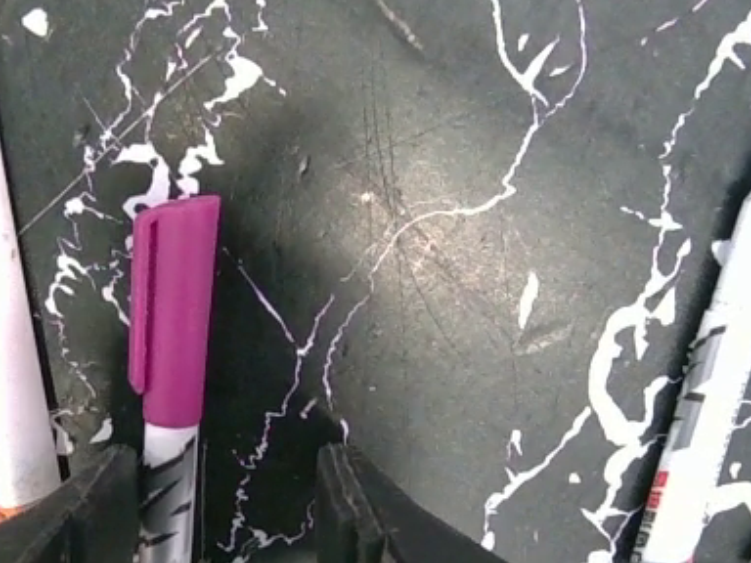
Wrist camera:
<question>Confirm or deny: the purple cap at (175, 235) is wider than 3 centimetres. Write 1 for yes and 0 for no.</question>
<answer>0</answer>
